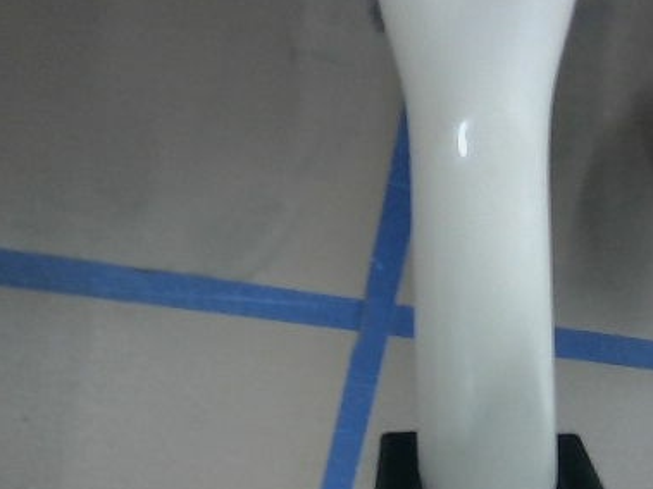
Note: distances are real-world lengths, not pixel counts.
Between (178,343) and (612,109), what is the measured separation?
0.457ft

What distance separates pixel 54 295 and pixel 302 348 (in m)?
0.067

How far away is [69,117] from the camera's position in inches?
8.28

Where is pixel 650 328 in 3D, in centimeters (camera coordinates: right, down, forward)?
(10.2, 2.6, 24.5)

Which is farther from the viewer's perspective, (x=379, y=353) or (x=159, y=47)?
(x=379, y=353)

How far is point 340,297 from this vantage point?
23.0 cm

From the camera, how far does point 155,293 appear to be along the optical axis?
0.223 metres

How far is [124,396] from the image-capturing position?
0.752ft

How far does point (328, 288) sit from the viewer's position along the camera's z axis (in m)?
0.229

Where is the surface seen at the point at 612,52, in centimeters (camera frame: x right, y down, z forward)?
(8.0, -5.4, 22.3)

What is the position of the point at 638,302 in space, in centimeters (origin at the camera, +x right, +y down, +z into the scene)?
(9.7, 1.8, 24.2)

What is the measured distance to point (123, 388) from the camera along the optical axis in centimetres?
22.9

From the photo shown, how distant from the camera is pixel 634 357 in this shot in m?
0.247

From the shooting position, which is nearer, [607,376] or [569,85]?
[569,85]

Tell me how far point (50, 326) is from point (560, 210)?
0.145 metres

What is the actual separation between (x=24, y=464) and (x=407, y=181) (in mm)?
131

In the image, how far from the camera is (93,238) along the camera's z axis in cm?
21.8

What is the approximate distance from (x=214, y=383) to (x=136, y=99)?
0.080 meters

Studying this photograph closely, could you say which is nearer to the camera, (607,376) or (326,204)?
(326,204)

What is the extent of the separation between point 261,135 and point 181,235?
34 mm

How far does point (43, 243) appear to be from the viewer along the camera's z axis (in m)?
0.217
